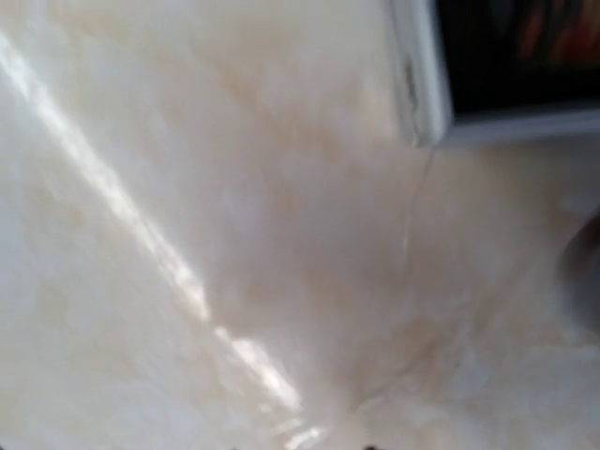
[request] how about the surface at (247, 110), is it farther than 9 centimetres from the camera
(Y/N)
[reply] Y
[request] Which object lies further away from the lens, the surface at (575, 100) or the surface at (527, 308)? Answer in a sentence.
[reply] The surface at (527, 308) is further away.
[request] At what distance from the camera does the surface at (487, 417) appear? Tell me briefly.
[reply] Roughly 14.9 centimetres.
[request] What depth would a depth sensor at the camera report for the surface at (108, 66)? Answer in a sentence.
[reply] It's about 12.3 centimetres away.
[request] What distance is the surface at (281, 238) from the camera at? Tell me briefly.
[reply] Estimated at 13.4 centimetres.
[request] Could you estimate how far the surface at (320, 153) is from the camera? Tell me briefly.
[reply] 12.9 centimetres from the camera.
